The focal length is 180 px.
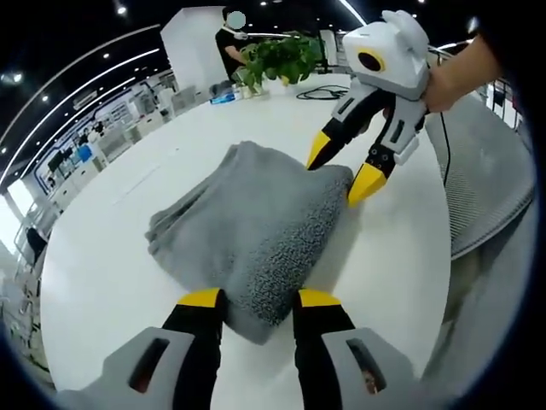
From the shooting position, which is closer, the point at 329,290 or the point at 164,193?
the point at 329,290

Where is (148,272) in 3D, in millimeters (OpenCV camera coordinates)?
(-145, 82, 180)

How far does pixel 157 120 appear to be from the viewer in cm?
202.2

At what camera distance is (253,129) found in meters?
0.42

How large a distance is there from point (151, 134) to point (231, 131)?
635mm

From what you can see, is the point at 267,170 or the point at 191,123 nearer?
the point at 267,170

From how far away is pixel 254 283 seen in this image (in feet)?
0.36

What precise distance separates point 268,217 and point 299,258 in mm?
49

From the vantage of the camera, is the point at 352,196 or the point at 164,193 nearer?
the point at 352,196

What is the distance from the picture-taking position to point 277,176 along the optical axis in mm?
197

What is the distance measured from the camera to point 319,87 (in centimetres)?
72.1

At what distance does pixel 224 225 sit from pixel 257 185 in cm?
5.8

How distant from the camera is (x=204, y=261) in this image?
137 millimetres

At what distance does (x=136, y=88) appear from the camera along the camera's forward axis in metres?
3.88

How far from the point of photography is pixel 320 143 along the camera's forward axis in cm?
19.1

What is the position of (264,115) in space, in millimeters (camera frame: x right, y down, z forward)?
(-5, -268, 486)

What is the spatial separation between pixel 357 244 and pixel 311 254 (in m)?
0.06

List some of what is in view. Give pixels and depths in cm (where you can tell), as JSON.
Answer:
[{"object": "folded grey terry towel", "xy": [246, 236], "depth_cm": 14.9}, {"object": "round white counter", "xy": [110, 257]}, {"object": "potted green plant", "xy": [281, 72], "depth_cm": 55.5}]
